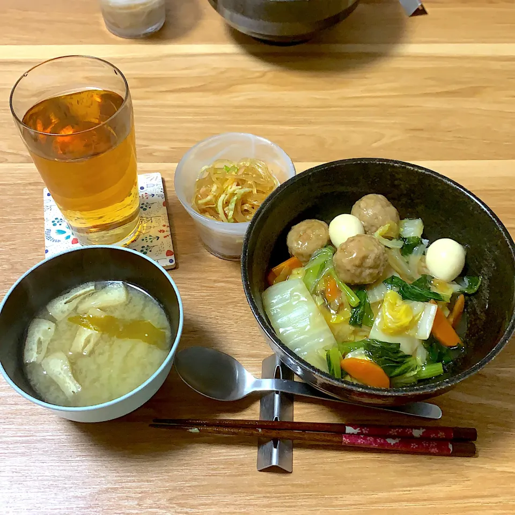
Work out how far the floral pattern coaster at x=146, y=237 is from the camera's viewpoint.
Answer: Approximately 0.570 meters
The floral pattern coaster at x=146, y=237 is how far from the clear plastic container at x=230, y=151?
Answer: Approximately 0.092 meters
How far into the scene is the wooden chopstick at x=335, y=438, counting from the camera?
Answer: Approximately 0.471 meters
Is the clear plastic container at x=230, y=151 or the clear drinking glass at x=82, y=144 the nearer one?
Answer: The clear drinking glass
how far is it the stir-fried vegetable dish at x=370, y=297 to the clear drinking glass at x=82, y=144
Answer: Approximately 0.209 meters
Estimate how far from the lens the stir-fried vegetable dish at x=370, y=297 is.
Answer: Approximately 0.501 meters
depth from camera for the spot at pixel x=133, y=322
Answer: Approximately 0.498 meters
